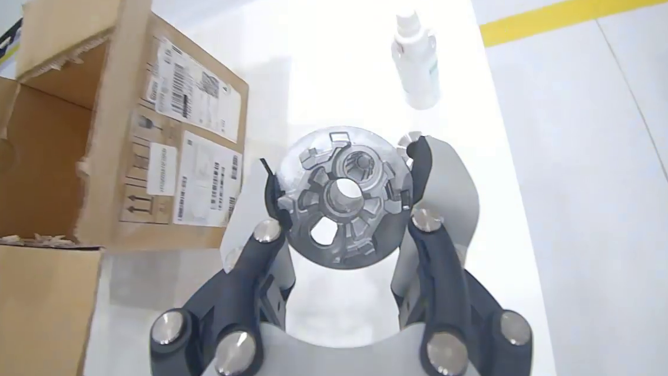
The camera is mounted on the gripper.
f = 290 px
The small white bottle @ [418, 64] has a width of 0.039 meters.
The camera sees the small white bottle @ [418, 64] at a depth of 0.247 meters.
